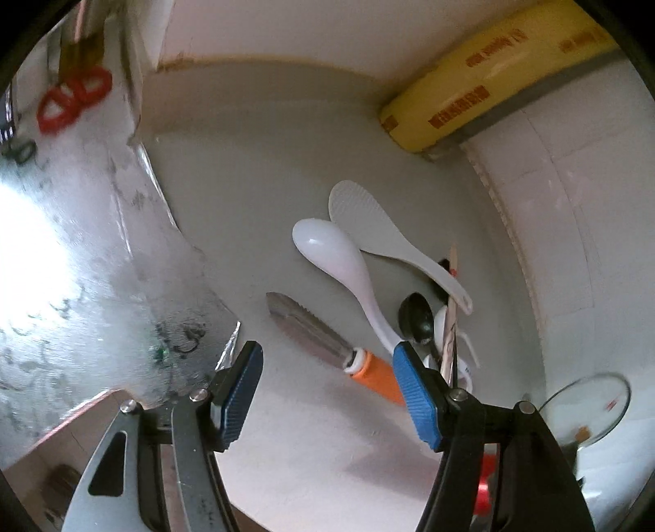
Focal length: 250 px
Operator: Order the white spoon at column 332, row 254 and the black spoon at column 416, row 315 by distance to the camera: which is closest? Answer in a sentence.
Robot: That's the white spoon.
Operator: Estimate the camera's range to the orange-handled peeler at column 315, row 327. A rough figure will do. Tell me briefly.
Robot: Approximately 16 cm.
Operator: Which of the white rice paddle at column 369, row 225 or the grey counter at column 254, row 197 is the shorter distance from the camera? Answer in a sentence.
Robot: The grey counter is closer.
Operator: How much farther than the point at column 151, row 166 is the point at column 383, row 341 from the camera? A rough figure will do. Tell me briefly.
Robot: by 7 cm
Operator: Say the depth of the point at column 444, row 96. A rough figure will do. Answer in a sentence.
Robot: I'd say 22 cm.
